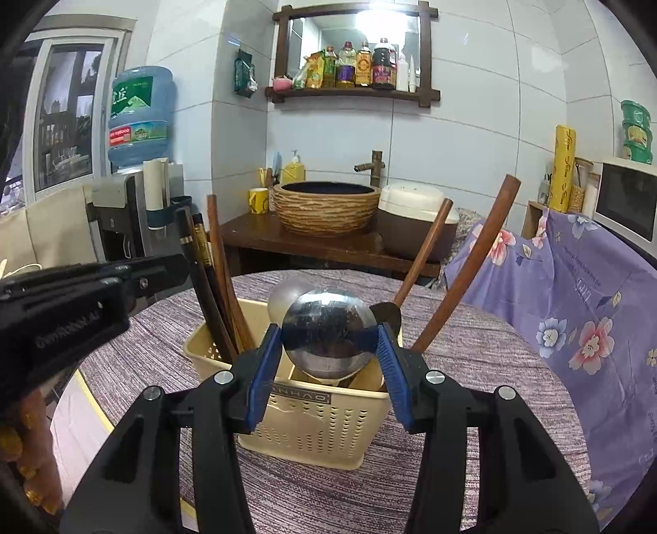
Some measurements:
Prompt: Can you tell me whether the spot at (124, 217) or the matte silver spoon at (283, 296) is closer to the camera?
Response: matte silver spoon at (283, 296)

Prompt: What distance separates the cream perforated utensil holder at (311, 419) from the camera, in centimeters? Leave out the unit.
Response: 14.8

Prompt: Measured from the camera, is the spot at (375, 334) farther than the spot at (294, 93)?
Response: no

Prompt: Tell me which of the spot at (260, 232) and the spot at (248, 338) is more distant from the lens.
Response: spot at (260, 232)

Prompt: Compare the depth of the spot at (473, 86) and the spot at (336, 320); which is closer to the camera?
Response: spot at (336, 320)

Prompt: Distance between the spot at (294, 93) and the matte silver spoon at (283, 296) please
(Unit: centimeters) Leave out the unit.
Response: 110.9

